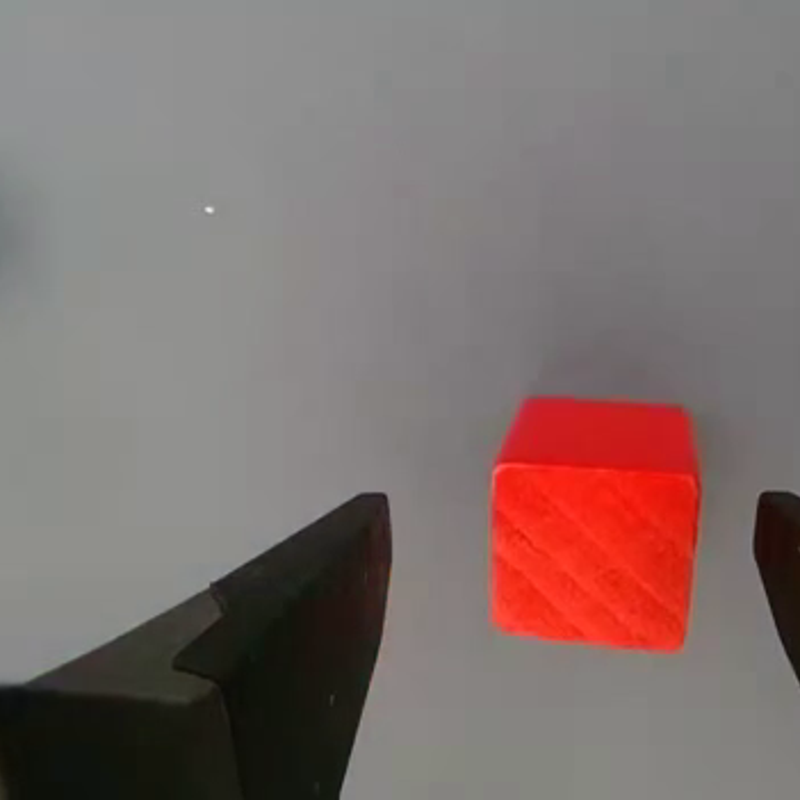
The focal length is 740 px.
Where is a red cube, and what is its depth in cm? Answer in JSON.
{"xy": [598, 520], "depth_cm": 11.4}
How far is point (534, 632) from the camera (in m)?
0.121
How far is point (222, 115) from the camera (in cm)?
12.9
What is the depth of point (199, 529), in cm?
15.5
